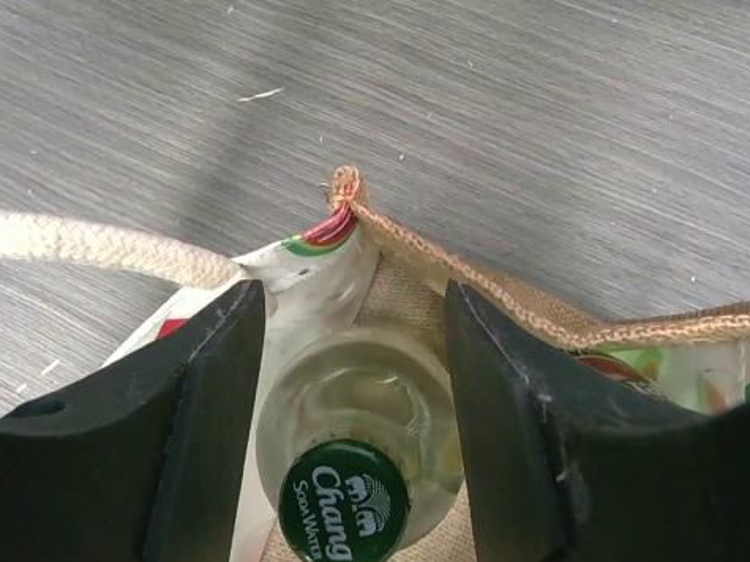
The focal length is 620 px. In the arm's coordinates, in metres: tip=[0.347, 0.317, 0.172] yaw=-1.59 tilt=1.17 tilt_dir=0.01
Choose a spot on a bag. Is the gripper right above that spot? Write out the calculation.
Bag: pixel (346, 281)
Where the gripper would land: (379, 353)
Gap right in the picture ≈ -0.004 m
Gap up in the picture ≈ 0.010 m
Picture right, in the arm's axes = (cos(yaw), sin(yaw)) = (cos(-1.59), sin(-1.59)) = (-0.019, -1.000)
Picture up, in the arm's axes = (-sin(yaw), cos(yaw)) = (1.000, -0.019)
Move = gap right · picture right + gap up · picture up = -0.004 · (-0.019, -1.000) + 0.010 · (1.000, -0.019) = (0.010, 0.004) m
Goal = tip + move = (0.347, 0.317) + (0.010, 0.004) = (0.357, 0.321) m
Length of the move = √(0.010² + 0.004²) = 0.011 m
Lined up (within 0.02 m)? 0.011 < 0.02, so yes
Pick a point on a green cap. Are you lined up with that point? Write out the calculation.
Green cap: pixel (343, 499)
Where the gripper would land: (379, 353)
Gap right in the picture ≈ 0.000 m
Gap up in the picture ≈ -0.044 m
Picture right, in the arm's axes = (cos(yaw), sin(yaw)) = (cos(-1.59), sin(-1.59)) = (-0.019, -1.000)
Picture up, in the arm's axes = (-sin(yaw), cos(yaw)) = (1.000, -0.019)
Move = gap right · picture right + gap up · picture up = 0.000 · (-0.019, -1.000) + (-0.044) · (1.000, -0.019) = (-0.044, 0.001) m
Goal = tip + move = (0.347, 0.317) + (-0.044, 0.001) = (0.303, 0.318) m
Length of the move = √((-0.044)² + 0.001²) = 0.044 m
Lined up (within 0.02 m)? 0.044 ≥ 0.02, so no
